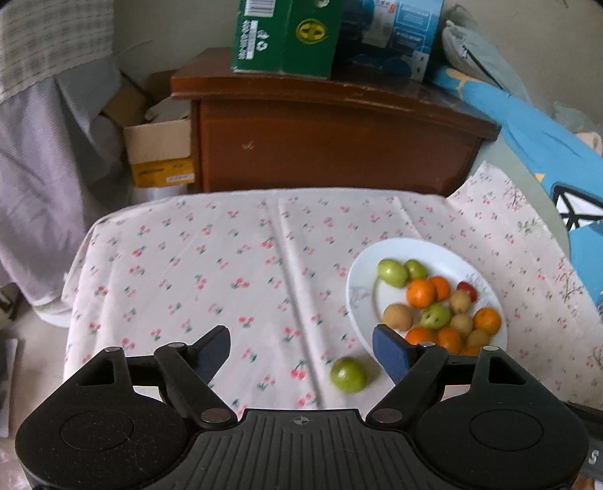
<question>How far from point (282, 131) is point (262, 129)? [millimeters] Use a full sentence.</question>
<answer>The estimated distance from point (282, 131) to point (262, 129) is 25mm.</answer>
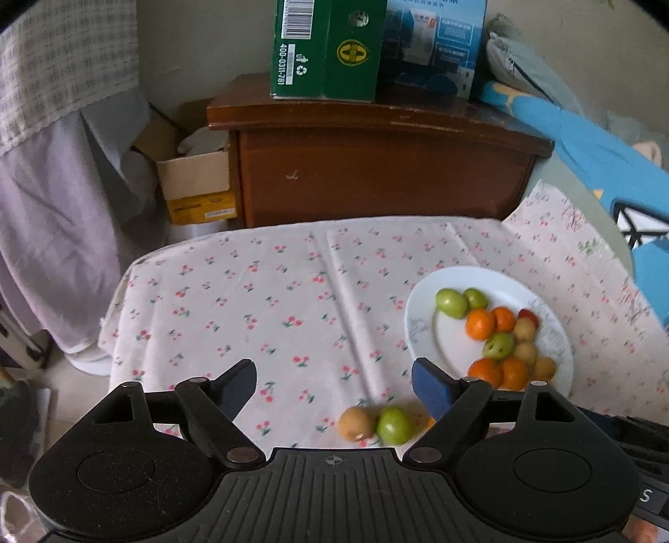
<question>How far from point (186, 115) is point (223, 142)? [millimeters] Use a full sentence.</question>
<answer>The estimated distance from point (186, 115) to point (223, 142) is 188mm.</answer>
